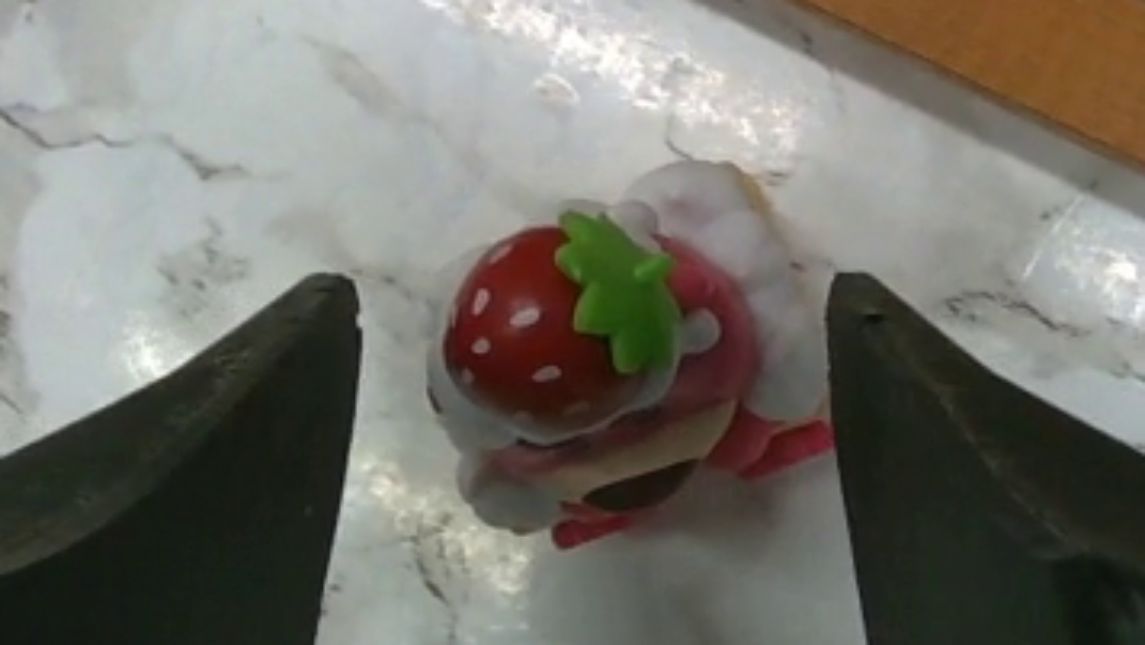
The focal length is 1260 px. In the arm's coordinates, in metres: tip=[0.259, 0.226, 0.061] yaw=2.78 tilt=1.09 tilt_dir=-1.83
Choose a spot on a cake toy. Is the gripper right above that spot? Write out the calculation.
Cake toy: at (627, 344)
Going straight down, the gripper lands at: (589, 308)
Gap right in the picture ≈ 0.010 m
Gap up in the picture ≈ -0.006 m
Picture right, in the arm's axes = (cos(yaw), sin(yaw)) = (cos(2.78), sin(2.78)) = (-0.935, 0.354)
Picture up, in the arm's axes = (-sin(yaw), cos(yaw)) = (-0.354, -0.935)
Move = gap right × picture right + gap up × picture up = 0.010 × (-0.935, 0.354) + (-0.006) × (-0.354, -0.935) = (-0.007, 0.009) m
Goal = tip + move = (0.259, 0.226) + (-0.007, 0.009) = (0.252, 0.235) m
Distance to move = √((-0.007)² + 0.009²) = 0.011 m
Lined up (within 0.02 m)? 0.011 < 0.02, so yes
